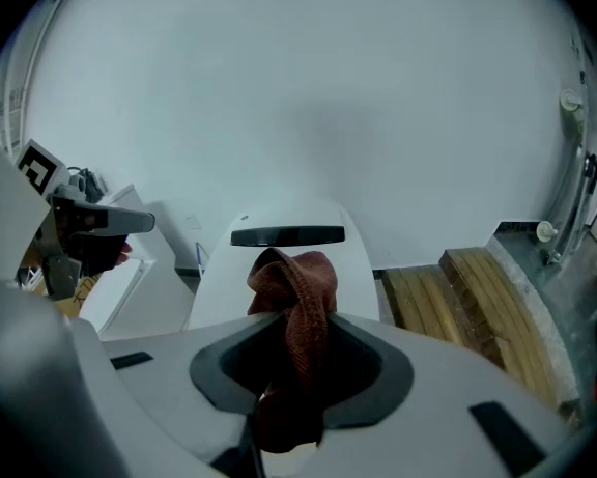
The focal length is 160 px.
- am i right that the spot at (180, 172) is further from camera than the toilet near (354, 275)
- Yes.
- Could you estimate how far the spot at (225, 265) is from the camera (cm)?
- 35.8cm.
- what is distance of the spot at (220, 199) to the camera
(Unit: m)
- 0.586m.
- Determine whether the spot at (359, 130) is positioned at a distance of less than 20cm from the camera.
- No.
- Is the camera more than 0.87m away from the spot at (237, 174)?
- No.
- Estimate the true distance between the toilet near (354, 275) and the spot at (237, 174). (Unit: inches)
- 19.5in.
